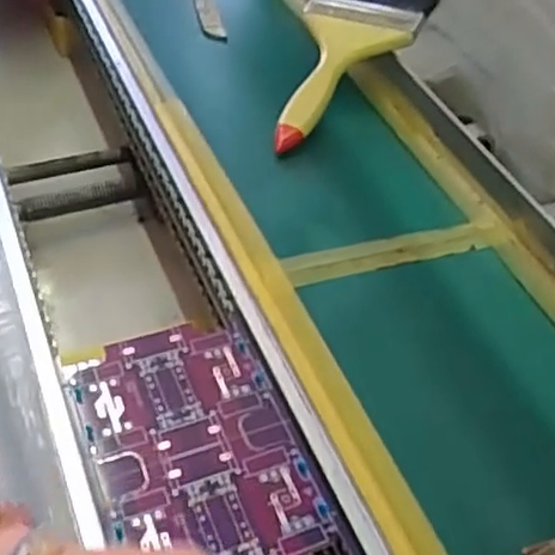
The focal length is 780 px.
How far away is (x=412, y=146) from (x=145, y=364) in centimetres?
29.0

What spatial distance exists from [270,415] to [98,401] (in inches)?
3.75

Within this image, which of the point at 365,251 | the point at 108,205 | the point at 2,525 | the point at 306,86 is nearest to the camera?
the point at 2,525

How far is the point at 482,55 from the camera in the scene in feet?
2.366

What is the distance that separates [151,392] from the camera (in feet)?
1.424

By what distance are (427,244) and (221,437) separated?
19.8cm

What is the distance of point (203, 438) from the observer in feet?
1.377

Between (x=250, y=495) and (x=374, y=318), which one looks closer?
(x=250, y=495)

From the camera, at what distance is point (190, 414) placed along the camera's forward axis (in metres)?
0.428

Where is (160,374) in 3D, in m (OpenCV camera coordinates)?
(-0.067, 0.056, 0.445)

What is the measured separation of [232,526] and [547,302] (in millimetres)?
244

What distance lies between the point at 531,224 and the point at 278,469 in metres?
0.248

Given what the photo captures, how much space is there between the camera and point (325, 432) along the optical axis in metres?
0.425

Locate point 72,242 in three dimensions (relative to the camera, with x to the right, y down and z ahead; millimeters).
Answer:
(-170, -29, 639)

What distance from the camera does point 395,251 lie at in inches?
20.34

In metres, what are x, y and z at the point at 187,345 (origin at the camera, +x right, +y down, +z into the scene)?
(-0.053, 0.040, 0.459)

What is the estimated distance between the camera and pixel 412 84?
616mm

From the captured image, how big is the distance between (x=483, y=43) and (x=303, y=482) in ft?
1.582

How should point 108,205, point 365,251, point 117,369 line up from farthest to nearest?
point 108,205, point 365,251, point 117,369

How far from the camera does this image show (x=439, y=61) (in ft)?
2.498

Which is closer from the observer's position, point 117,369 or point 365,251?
point 117,369

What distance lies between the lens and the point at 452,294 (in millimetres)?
496

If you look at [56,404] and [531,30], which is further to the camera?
[531,30]
